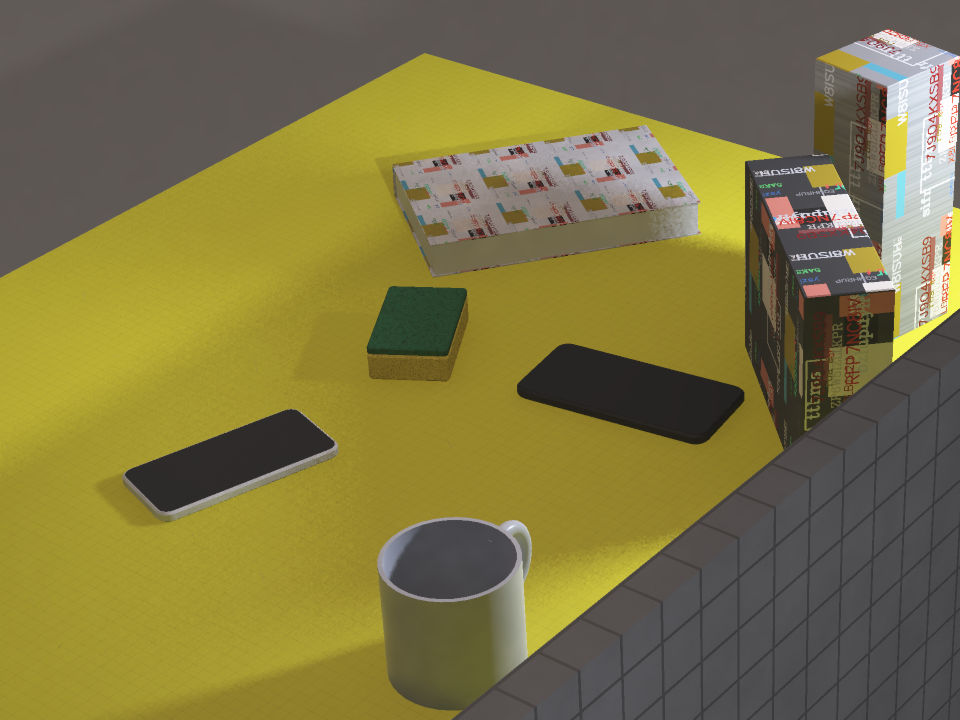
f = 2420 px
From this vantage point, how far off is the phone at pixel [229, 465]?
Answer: I'd say 1.70 m.
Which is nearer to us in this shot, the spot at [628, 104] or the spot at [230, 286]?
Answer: The spot at [230, 286].
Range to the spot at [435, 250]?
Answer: The spot at [435, 250] sits about 1.92 m away.
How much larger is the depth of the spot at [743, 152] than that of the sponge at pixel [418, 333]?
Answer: by 0.29 m
